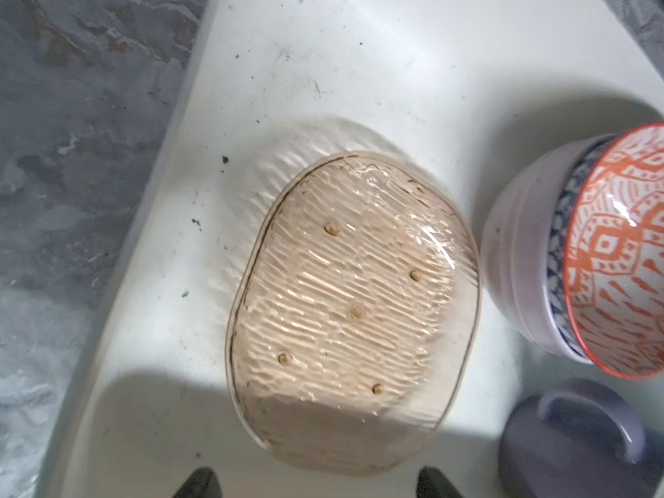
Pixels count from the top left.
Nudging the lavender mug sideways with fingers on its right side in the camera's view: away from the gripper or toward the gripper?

toward the gripper

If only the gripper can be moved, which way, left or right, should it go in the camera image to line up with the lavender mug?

right

